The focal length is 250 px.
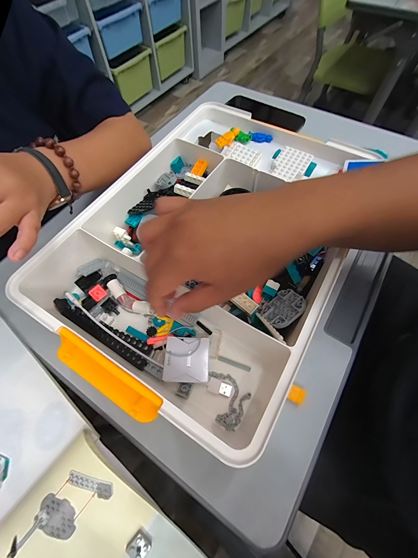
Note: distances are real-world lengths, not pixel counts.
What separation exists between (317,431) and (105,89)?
21.24 inches

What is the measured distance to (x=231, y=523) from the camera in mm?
239

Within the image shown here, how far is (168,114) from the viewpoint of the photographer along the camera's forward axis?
5.253 ft

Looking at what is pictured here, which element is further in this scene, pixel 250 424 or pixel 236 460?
pixel 250 424

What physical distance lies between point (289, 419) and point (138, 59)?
68.61 inches

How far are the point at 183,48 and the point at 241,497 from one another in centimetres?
197.4

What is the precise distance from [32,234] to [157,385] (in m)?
0.195

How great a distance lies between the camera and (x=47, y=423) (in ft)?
0.895

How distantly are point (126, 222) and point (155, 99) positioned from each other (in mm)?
1567

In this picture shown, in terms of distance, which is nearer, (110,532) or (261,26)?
(110,532)

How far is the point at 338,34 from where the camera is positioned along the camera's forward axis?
1890 millimetres

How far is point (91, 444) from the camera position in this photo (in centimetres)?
24.1

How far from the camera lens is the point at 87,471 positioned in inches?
8.86

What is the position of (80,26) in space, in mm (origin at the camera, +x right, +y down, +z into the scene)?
(-527, -1040, 1003)

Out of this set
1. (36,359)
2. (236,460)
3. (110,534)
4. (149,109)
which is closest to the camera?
(236,460)

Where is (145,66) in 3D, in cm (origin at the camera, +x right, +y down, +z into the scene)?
(-35.0, -117.0, 134.6)

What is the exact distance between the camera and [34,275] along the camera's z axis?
0.920ft

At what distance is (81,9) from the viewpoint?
0.973 meters

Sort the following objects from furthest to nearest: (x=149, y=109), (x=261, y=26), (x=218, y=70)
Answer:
(x=261, y=26), (x=218, y=70), (x=149, y=109)

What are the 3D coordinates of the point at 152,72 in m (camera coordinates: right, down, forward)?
(-0.322, -1.168, 1.385)

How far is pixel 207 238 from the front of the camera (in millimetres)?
170

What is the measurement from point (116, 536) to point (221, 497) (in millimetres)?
98
